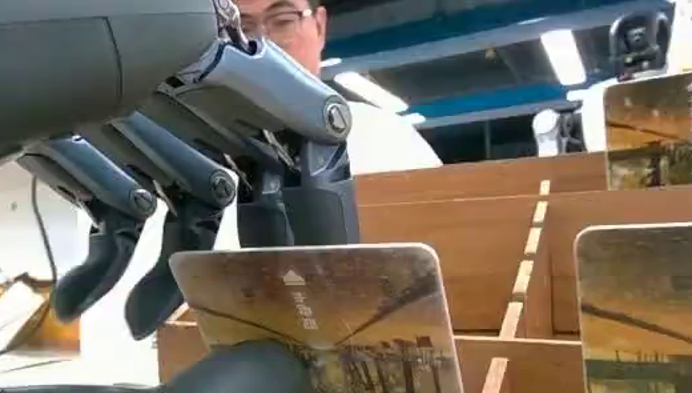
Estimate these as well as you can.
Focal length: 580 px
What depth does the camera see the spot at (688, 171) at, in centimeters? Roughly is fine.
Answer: 21
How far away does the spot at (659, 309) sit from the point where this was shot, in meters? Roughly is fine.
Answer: 0.10
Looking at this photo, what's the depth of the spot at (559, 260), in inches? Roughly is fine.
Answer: 9
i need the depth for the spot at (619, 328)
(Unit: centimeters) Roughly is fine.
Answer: 10
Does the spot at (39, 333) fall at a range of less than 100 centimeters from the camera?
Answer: Yep.
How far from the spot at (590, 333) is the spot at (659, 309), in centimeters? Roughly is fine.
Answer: 1
